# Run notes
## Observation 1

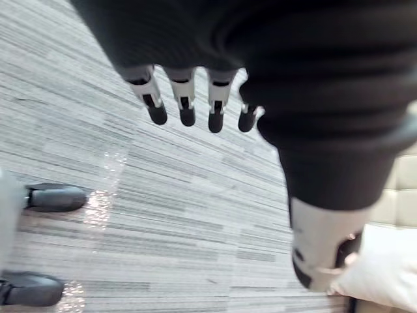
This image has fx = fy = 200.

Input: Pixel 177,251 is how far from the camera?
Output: roughly 0.617 m
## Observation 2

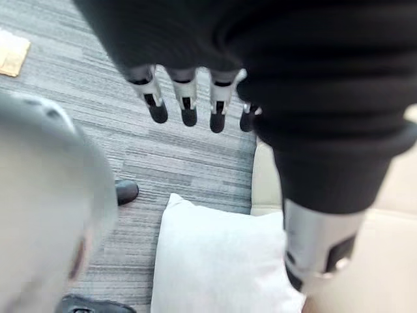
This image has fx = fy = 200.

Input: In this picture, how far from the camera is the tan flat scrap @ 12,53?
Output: roughly 0.494 m
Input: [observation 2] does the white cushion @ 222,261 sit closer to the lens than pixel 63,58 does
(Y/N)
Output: Y
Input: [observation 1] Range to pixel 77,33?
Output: roughly 0.541 m
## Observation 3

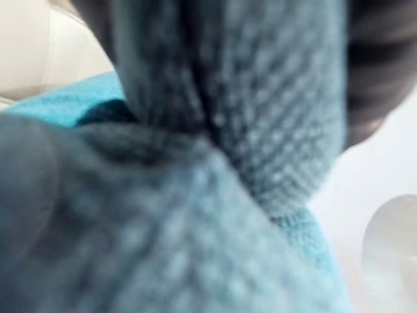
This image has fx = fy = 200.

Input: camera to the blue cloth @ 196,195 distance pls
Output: roughly 0.051 m
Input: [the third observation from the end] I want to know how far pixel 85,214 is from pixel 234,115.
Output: roughly 0.599 m
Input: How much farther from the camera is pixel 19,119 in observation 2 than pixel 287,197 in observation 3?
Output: 0.050 m
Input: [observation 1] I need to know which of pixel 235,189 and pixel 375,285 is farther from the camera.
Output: pixel 375,285
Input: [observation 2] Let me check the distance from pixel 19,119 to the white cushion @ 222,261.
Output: roughly 0.321 m
